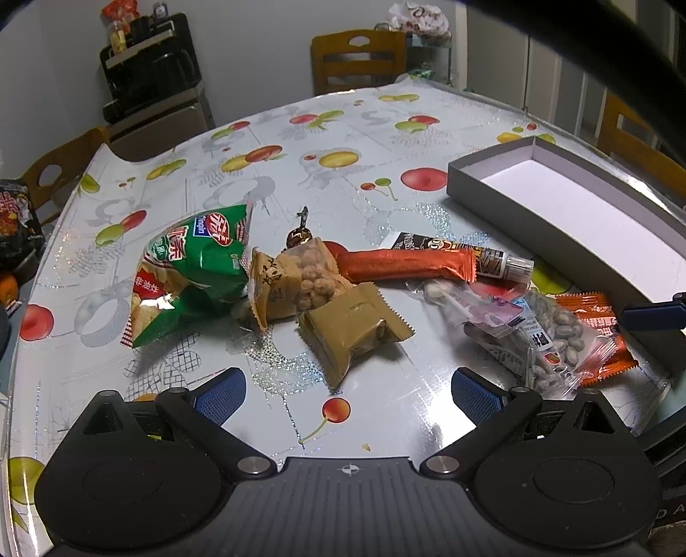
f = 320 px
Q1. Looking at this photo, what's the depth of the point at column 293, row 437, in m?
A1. 0.184

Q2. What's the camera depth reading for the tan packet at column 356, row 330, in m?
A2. 0.199

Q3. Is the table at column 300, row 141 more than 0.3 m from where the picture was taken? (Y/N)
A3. Y

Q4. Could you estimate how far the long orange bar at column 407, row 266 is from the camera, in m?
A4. 0.245

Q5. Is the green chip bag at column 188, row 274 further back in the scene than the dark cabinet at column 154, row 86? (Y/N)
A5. N

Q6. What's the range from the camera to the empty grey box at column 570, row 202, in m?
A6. 0.311

